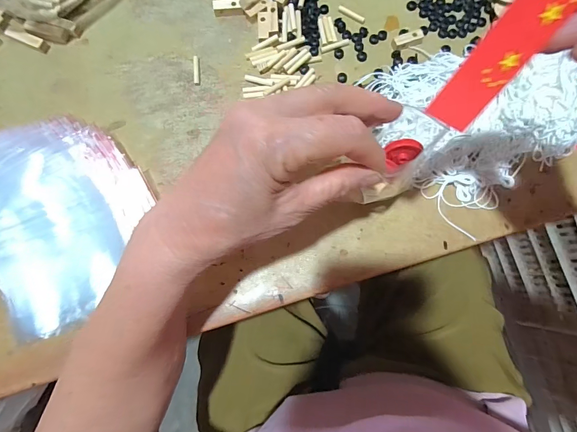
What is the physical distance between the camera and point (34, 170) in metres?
0.298

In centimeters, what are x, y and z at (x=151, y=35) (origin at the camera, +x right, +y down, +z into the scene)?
(-14.2, -18.8, 34.3)

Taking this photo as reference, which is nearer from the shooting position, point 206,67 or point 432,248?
point 432,248

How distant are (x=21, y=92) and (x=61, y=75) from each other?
40 millimetres

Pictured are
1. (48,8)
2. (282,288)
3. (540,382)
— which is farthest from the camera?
(540,382)

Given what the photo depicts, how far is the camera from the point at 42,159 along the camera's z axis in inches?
11.74

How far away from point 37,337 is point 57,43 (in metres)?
0.283

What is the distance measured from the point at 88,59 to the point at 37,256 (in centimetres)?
20.1

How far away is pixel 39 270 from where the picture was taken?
0.290 metres

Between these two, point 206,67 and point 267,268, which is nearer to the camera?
point 267,268

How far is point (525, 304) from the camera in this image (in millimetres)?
623

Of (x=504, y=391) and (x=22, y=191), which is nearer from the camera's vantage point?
(x=22, y=191)

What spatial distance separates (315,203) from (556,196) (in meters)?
0.263

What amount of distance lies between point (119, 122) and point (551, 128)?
402 millimetres

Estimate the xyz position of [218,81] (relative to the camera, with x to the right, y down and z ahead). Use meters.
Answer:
(-0.071, -0.136, 0.333)

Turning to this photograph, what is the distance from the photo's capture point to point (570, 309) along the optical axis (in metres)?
0.533

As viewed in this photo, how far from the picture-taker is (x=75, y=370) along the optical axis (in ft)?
0.722

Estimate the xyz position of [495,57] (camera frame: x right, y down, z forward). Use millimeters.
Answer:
(88, -67, 140)

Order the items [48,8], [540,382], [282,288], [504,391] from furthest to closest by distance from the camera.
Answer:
[540,382], [504,391], [48,8], [282,288]

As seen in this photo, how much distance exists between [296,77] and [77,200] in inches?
9.23

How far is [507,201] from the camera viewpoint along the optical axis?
304mm

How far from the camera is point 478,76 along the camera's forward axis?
0.477 ft

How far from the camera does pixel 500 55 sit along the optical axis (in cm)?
13.9
